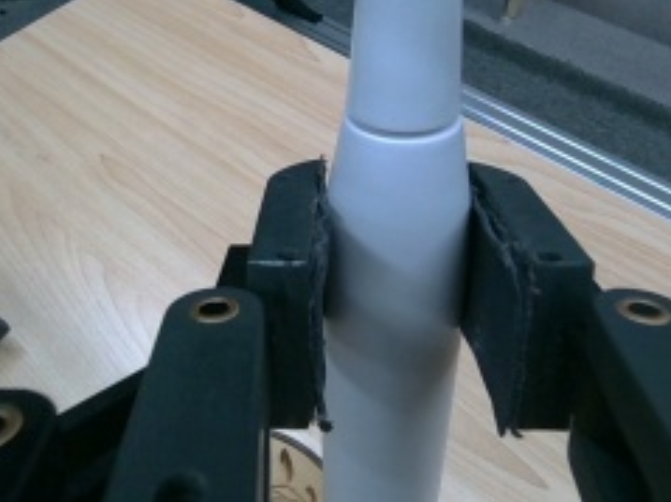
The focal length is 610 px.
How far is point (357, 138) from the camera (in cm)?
8.5
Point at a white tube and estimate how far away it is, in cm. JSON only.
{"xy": [400, 172], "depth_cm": 8.3}
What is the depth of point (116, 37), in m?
0.48
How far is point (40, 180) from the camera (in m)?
0.39
